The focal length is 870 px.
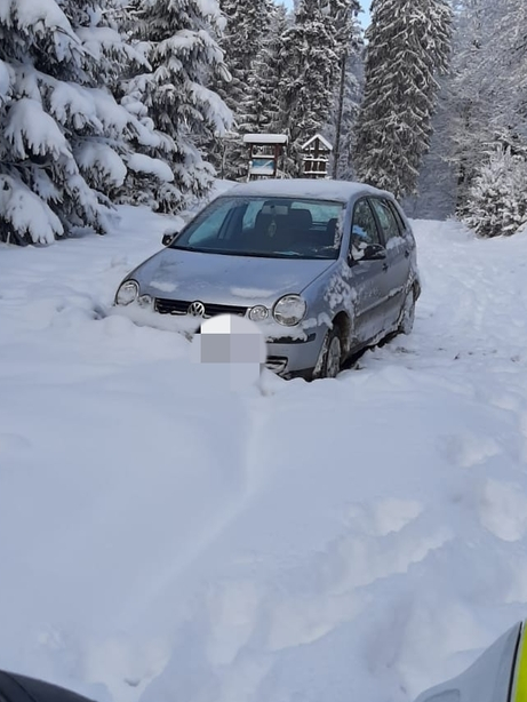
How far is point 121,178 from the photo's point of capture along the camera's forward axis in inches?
580

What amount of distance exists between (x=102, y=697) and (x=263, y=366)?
145 inches

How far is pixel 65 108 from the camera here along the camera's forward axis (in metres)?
13.2

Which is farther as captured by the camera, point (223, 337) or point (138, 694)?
point (223, 337)

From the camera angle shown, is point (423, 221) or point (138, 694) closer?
point (138, 694)

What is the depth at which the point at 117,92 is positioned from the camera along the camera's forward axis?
72.7 feet

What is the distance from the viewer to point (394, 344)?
8885 mm

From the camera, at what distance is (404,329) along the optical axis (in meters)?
9.31

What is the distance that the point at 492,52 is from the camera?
22.1 meters

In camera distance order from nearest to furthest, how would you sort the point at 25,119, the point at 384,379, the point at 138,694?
the point at 138,694 → the point at 384,379 → the point at 25,119

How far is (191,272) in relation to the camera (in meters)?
6.79

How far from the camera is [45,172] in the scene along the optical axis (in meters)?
13.6

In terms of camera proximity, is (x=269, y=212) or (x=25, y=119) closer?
(x=269, y=212)

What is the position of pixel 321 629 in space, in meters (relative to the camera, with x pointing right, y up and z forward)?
(0.22, -1.05, 3.25)

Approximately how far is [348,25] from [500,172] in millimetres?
21603

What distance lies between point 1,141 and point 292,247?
22.9 ft

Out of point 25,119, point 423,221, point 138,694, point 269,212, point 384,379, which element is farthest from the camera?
point 423,221

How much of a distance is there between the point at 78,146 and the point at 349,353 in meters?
9.23

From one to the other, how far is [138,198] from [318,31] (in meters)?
21.3

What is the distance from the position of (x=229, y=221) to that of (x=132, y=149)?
587 inches

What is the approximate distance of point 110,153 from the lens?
582 inches

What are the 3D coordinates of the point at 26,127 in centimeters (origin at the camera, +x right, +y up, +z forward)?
(-339, 319, 1238)

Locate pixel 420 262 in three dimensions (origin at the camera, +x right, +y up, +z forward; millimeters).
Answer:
(3077, 1742, 17727)
